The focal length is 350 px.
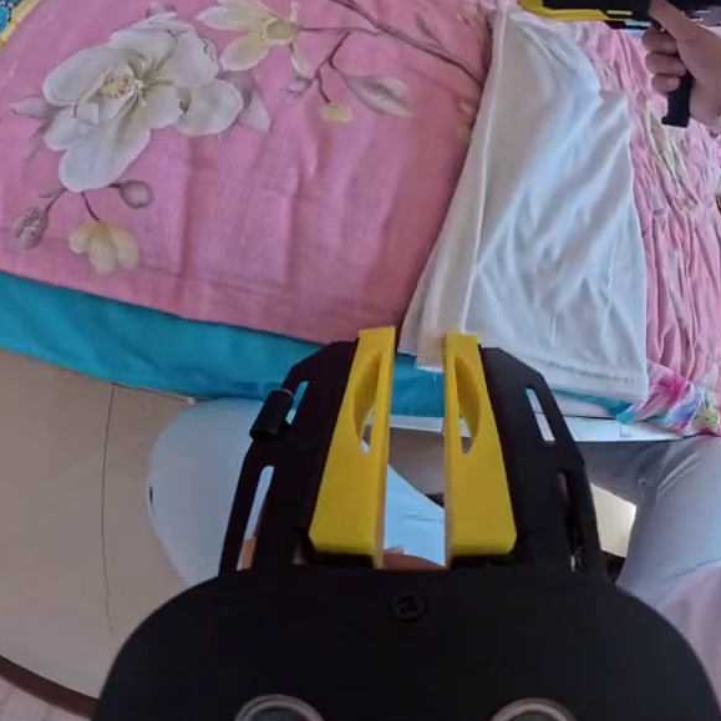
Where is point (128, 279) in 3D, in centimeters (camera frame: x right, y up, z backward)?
(-14.8, 4.7, -19.4)

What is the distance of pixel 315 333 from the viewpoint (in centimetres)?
23.6

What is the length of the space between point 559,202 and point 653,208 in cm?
27.6

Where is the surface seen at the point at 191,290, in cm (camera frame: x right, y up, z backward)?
(-10.8, 4.1, -20.7)

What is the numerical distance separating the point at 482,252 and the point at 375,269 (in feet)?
0.28

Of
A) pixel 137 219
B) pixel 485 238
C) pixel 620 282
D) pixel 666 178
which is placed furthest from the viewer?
pixel 666 178

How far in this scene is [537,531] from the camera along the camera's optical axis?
2.35 inches

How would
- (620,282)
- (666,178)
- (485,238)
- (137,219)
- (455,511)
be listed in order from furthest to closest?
(666,178), (620,282), (485,238), (137,219), (455,511)

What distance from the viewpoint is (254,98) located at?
0.19m

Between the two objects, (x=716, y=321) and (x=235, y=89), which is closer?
(x=235, y=89)

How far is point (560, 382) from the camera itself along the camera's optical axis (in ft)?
0.93

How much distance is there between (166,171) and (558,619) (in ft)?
0.85

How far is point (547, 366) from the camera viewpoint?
27.4 centimetres

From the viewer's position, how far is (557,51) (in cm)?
26.5

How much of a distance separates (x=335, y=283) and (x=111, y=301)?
15.1 cm

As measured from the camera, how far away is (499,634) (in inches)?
1.67

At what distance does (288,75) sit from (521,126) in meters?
0.22

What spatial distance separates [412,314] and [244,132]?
168 millimetres

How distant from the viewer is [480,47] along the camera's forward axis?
10.00 inches

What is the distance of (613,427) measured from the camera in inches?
16.57

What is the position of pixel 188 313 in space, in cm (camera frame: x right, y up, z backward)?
(-11.1, 2.8, -21.2)

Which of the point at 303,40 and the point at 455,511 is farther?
the point at 303,40

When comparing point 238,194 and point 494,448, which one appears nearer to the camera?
point 494,448
